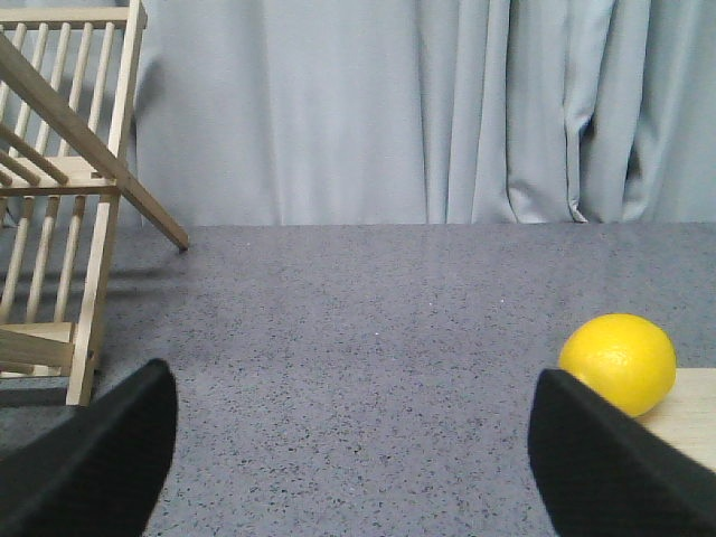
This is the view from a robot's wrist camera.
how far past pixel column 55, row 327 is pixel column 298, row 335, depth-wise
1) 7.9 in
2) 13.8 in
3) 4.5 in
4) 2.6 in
4
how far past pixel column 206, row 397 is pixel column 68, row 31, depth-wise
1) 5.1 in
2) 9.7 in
1
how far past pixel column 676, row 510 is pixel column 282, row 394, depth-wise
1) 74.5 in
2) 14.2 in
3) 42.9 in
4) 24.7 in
2
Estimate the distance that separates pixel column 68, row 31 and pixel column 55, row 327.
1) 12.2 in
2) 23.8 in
1
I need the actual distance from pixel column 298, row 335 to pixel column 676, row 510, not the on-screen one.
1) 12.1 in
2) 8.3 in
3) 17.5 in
3
